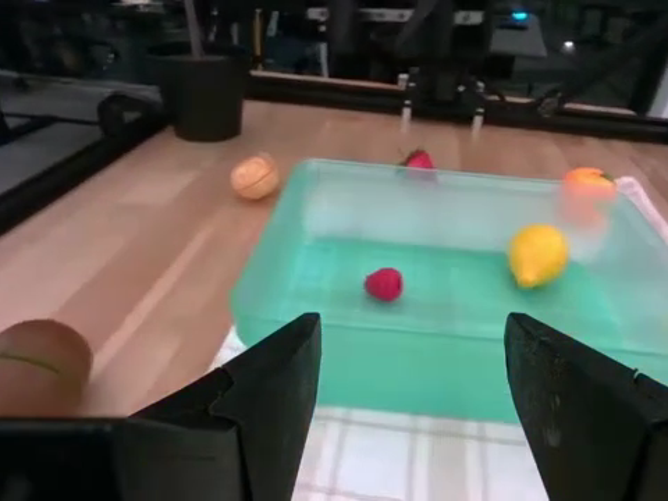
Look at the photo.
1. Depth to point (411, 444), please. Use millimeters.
229 mm
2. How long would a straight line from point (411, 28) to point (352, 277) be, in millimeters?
223 mm
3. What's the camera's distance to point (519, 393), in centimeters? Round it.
9 cm
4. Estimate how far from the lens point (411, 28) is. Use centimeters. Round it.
39 cm
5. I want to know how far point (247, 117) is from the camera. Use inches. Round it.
26 in
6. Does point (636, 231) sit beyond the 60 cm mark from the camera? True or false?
false
